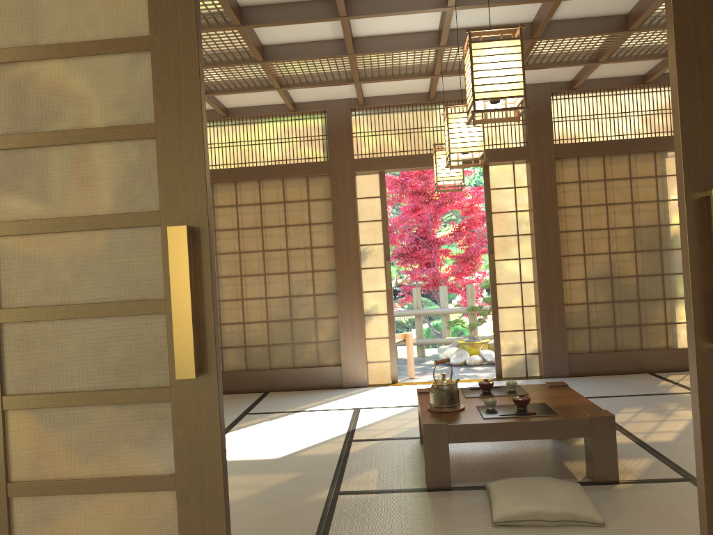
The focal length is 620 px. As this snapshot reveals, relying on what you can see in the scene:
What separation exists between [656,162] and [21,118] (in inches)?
248

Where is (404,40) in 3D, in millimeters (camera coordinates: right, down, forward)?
(380, -1779, 4846)

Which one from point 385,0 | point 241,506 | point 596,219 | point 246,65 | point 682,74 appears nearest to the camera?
point 682,74

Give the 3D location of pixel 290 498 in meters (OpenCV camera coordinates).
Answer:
(-0.35, 1.23, 3.28)

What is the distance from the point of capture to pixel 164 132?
4.13 ft

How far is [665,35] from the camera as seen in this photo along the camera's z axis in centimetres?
501

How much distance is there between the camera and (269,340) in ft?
21.4

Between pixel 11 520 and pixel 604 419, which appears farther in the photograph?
pixel 604 419

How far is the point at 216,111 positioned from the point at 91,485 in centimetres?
570

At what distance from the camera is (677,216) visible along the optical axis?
6.27 metres

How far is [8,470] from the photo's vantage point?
128 centimetres

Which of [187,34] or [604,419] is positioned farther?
[604,419]

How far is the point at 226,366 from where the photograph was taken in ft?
21.5

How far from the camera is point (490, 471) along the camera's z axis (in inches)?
138

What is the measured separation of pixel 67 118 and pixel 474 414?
9.07 feet

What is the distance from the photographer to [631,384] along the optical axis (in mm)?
5658

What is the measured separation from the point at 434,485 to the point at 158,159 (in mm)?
2580

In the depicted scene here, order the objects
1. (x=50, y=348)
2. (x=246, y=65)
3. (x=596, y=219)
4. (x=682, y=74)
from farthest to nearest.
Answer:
(x=596, y=219) → (x=246, y=65) → (x=50, y=348) → (x=682, y=74)

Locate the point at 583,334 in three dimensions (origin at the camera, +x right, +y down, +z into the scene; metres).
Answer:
(2.33, 0.69, 6.32)

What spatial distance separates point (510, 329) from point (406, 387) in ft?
4.18

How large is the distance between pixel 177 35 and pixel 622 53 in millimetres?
5183

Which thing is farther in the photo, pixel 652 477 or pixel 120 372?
pixel 652 477

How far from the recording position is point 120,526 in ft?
4.16
